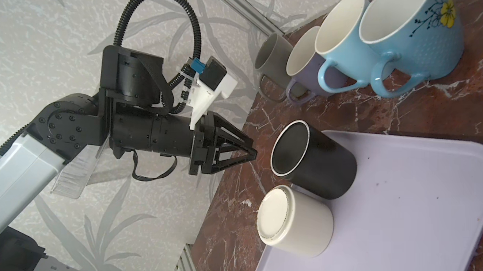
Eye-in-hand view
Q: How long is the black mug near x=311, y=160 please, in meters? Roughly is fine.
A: Around 0.12 meters
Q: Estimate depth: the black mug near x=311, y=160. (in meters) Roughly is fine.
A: Around 0.32 meters
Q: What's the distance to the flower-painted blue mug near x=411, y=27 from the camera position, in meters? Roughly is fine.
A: Around 0.24 meters
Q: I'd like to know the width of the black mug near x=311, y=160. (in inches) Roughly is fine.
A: Around 3 inches
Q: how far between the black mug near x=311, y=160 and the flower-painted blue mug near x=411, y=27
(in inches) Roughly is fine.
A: Around 6 inches
